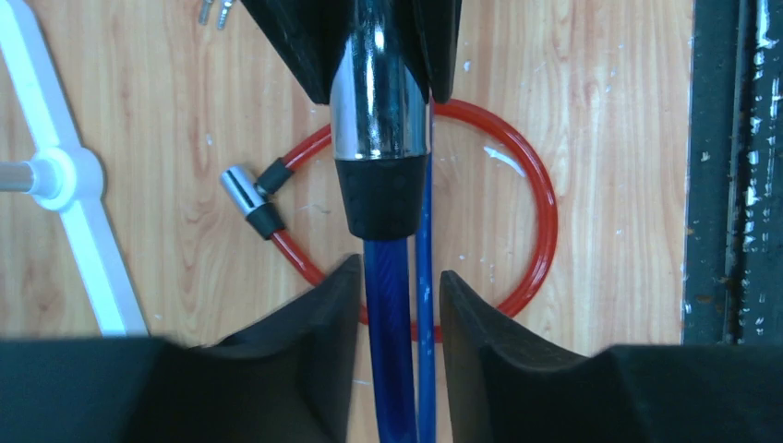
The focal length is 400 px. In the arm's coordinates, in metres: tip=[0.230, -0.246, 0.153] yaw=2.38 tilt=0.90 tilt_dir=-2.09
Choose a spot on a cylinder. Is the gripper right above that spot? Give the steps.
Cylinder: at (18, 175)
Going straight down, the gripper lands at: (456, 250)
Error right in the image ≈ -0.338 m
Error up in the image ≈ 0.052 m
Image right, in the arm's axes = (cos(yaw), sin(yaw)) = (cos(2.38), sin(2.38)) = (-0.724, 0.690)
Image up, in the arm's axes = (-sin(yaw), cos(yaw)) = (-0.690, -0.724)
Move = error right × image right + error up × image up = -0.338 × (-0.724, 0.690) + 0.052 × (-0.690, -0.724) = (0.209, -0.271) m
Target = tip + move = (0.230, -0.246) + (0.209, -0.271) = (0.439, -0.517) m
Distance to move = √(0.209² + (-0.271)²) = 0.342 m
Lined up (within 0.02 m)? 0.342 ≥ 0.02, so no
